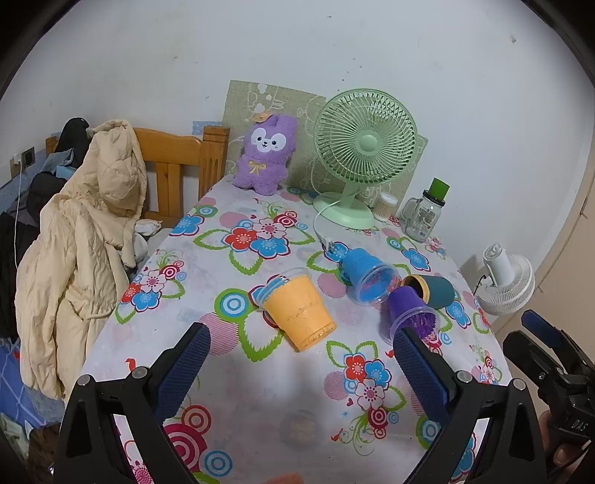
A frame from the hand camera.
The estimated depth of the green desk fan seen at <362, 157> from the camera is 16 inches.
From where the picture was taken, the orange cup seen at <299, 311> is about 10 inches away.
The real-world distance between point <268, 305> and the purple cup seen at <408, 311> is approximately 7 inches.
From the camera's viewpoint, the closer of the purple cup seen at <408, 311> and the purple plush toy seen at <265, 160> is the purple cup.
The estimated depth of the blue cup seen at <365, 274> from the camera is 13 inches.
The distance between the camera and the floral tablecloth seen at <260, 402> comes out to 8 inches.
